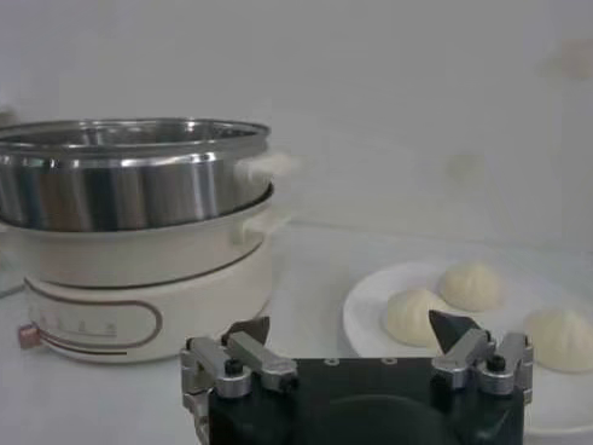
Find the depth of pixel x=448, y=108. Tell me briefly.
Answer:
Maybe 26.5 inches.
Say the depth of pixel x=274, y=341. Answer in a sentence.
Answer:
It's roughly 18.0 inches from the lens.
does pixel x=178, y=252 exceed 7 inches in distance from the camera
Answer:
Yes
